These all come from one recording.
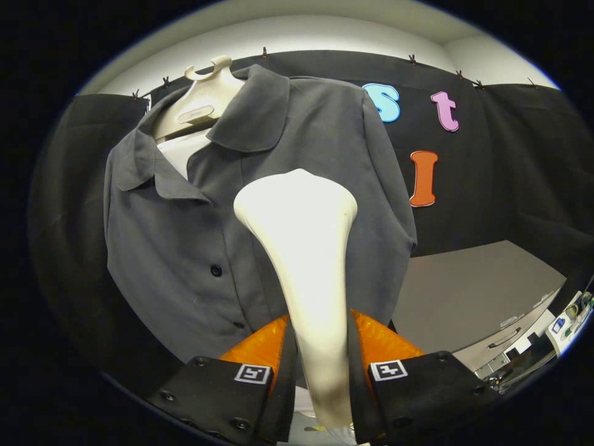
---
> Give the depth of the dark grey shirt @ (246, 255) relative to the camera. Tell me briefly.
Approximately 22.4 centimeters.
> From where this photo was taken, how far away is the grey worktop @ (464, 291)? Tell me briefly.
The depth is 27.5 centimeters.
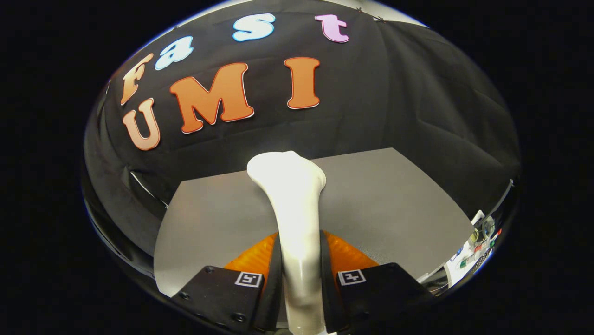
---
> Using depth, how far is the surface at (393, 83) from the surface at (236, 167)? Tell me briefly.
115.4 centimeters
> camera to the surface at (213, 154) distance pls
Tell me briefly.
The surface at (213, 154) sits about 71.8 centimeters away.
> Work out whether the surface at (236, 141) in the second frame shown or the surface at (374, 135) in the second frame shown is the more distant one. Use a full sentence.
The surface at (374, 135) in the second frame shown is the farther one.
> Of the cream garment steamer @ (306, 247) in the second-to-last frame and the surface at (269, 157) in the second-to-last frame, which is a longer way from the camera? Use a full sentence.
The surface at (269, 157) in the second-to-last frame is more distant.
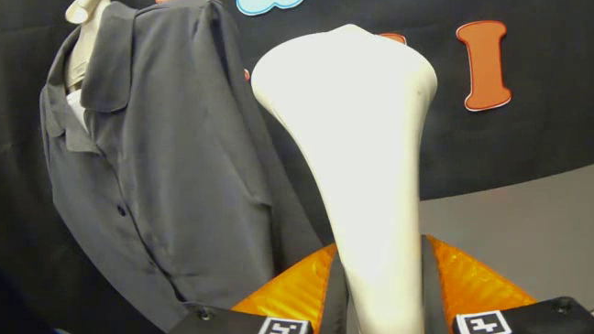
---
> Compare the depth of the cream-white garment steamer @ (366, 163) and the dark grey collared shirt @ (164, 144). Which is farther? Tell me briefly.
My answer is the dark grey collared shirt.
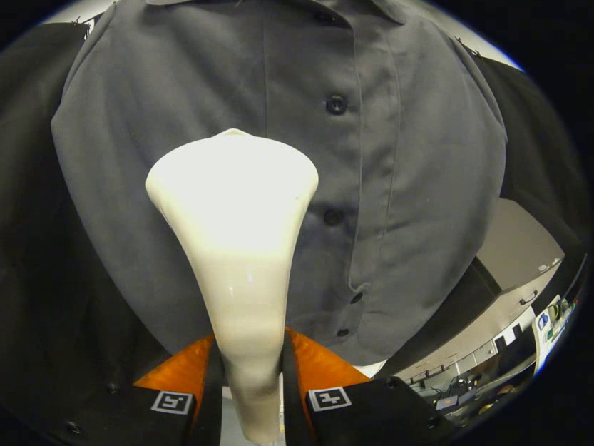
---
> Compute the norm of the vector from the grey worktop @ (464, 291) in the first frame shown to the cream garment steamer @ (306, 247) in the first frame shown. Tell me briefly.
It comes to 38.1 centimeters.
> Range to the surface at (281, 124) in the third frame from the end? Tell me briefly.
Around 75.8 centimeters.
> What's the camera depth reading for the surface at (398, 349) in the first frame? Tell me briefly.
Roughly 7.3 centimeters from the viewpoint.
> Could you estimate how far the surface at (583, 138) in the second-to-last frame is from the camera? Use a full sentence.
The surface at (583, 138) in the second-to-last frame sits about 77.0 centimeters away.
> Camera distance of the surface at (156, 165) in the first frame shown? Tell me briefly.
18.9 centimeters from the camera.
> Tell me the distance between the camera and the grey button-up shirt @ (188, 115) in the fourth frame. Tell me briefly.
Looks like 12.2 centimeters.
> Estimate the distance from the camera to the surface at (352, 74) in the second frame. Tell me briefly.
It's about 65.9 centimeters away.
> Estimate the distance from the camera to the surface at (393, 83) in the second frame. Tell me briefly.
Roughly 66.2 centimeters.
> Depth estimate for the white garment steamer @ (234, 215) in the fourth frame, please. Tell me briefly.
10.9 centimeters from the camera.
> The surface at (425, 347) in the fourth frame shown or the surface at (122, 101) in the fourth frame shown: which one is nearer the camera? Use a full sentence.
The surface at (122, 101) in the fourth frame shown is closer to the camera.
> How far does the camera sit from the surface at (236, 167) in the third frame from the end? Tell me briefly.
81.9 centimeters.
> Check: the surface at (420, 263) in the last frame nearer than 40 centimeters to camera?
yes
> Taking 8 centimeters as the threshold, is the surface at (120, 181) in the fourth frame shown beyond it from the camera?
yes
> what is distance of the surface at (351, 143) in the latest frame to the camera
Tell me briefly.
About 14.9 centimeters from the camera.
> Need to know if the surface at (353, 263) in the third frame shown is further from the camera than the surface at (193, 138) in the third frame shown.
no
